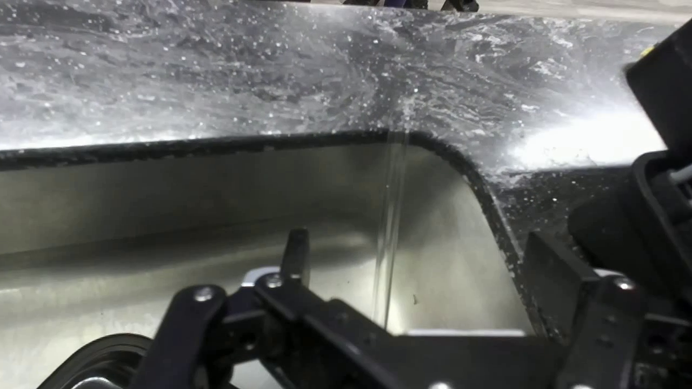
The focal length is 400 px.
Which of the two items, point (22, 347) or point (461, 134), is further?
point (22, 347)

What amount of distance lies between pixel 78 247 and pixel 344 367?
216 millimetres

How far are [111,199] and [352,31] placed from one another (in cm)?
14.8

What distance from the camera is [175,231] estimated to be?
0.794 feet

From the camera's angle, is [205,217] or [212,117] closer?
[212,117]

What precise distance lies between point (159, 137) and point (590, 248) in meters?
0.193

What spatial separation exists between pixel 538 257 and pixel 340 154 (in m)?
0.097

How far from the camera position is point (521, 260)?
6.93 inches

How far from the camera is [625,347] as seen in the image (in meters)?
0.083

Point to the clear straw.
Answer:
[387,232]

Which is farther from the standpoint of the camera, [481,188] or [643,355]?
[481,188]

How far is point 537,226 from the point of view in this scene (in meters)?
0.187

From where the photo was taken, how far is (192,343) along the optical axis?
0.089m

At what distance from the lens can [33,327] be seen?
235 millimetres

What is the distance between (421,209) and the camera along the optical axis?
8.88 inches

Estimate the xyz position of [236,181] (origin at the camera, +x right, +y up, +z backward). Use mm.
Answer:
(-55, 7, -198)

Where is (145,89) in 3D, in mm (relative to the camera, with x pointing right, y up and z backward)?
(-83, 44, -164)

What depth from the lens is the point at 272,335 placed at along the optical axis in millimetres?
116
